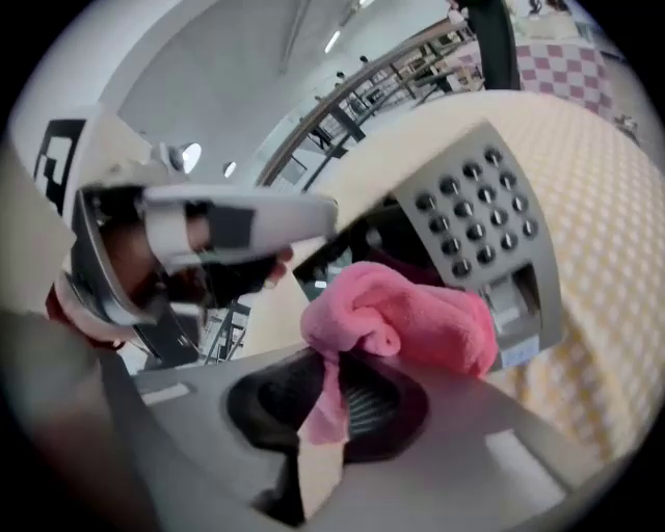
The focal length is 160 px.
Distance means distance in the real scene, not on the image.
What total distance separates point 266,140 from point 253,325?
279.33 inches

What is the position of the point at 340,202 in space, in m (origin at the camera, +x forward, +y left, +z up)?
(0.414, -0.017, 0.178)

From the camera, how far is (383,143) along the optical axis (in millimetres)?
367

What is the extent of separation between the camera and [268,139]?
4.892m

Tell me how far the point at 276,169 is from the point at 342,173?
1.434ft

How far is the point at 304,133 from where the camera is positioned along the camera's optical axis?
672mm

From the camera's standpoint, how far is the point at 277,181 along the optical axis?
568.6 centimetres

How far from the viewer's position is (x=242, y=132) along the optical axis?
3.856 m

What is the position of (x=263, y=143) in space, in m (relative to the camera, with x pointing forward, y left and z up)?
(4.868, 2.734, 4.750)

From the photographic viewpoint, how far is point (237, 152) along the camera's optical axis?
4204mm

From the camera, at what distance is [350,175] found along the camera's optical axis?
443 millimetres

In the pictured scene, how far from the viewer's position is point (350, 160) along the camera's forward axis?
0.506 meters

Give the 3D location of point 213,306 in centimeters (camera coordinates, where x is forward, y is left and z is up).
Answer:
(12.0, 10.9, -3.6)

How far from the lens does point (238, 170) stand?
4.765 meters
